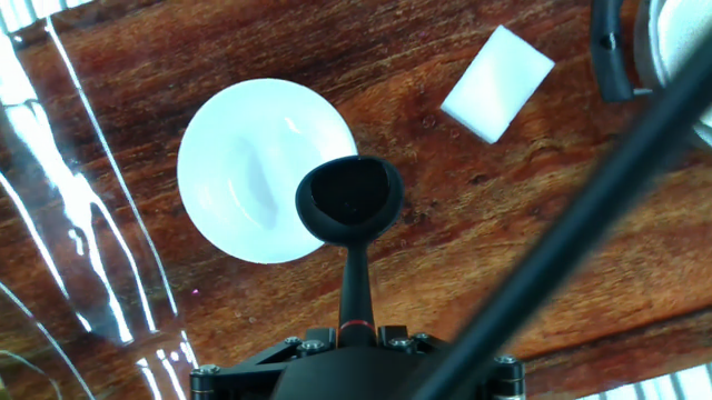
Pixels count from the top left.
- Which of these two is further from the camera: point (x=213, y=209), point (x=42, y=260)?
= point (x=42, y=260)
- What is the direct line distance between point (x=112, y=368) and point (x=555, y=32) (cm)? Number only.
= 64.8
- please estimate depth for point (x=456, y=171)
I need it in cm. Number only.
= 56.7
